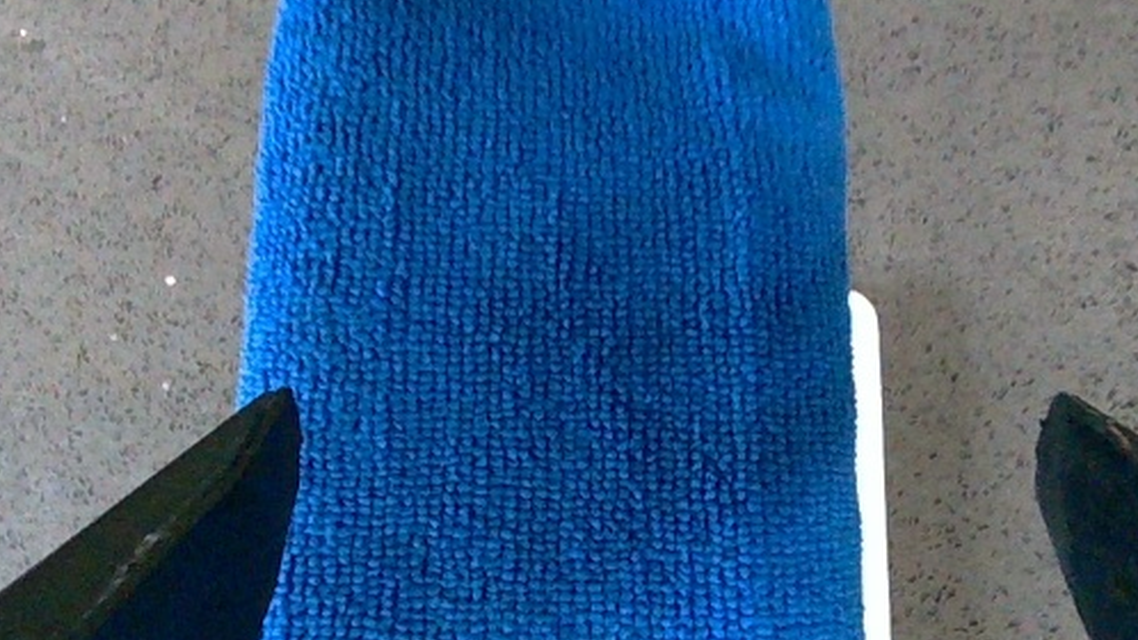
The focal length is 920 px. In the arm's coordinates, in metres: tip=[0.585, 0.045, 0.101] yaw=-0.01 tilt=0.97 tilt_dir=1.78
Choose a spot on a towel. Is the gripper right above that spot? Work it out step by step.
Towel: at (551, 245)
Where the gripper would land: (691, 470)
Error right in the picture ≈ -0.018 m
Error up in the picture ≈ 0.033 m
Picture right, in the arm's axes = (cos(yaw), sin(yaw)) = (cos(-0.01), sin(-0.01)) = (1.000, -0.010)
Picture up, in the arm's axes = (-sin(yaw), cos(yaw)) = (0.010, 1.000)
Move = error right * picture right + error up * picture up = -0.018 * (1.000, -0.010) + 0.033 * (0.010, 1.000) = (-0.018, 0.033) m
Goal = tip + move = (0.585, 0.045) + (-0.018, 0.033) = (0.567, 0.078) m
Distance to move = sqrt((-0.018)^2 + 0.033^2) = 0.038 m
Lined up (within 0.02 m)? 0.038 >= 0.02, so no
